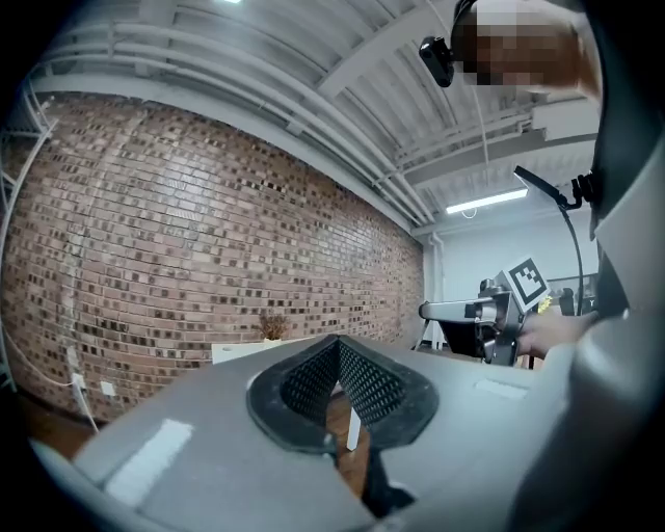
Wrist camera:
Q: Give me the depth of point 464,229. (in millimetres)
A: 2312 mm, roughly.
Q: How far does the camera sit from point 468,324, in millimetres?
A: The depth is 188 mm.
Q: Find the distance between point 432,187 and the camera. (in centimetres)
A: Approximately 228 cm.
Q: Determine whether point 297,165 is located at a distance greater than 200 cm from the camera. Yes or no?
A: No.
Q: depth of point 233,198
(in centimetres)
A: Roughly 94 cm from the viewpoint.
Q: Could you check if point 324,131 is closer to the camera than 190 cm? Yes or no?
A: Yes.
